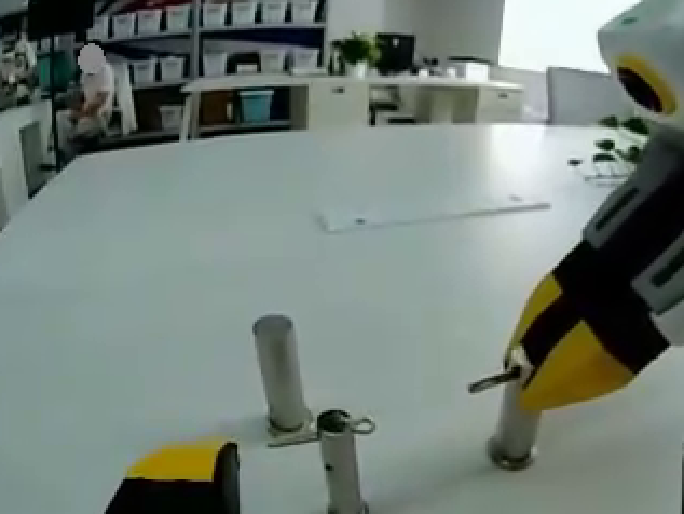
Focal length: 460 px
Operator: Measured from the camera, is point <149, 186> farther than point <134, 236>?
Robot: Yes.
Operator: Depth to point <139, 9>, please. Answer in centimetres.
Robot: 445.2 centimetres or so.
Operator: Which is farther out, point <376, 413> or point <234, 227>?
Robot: The farther one is point <234, 227>.
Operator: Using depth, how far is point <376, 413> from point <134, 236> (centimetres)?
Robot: It's about 36.1 centimetres.
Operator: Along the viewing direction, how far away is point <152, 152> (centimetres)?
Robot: Roughly 87.3 centimetres.
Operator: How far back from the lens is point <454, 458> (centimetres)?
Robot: Roughly 20.7 centimetres.
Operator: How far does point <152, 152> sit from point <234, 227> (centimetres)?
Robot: roughly 50.5 centimetres
